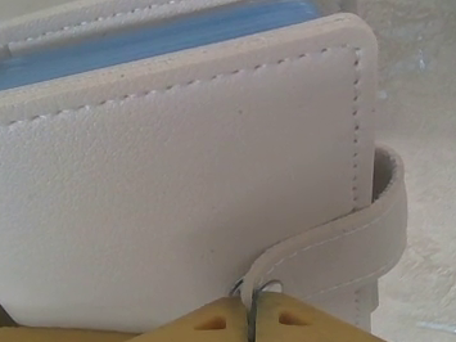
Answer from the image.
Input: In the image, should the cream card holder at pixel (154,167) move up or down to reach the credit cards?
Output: Up
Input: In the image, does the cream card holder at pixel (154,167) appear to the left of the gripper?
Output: Yep
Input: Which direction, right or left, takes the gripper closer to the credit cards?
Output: Left
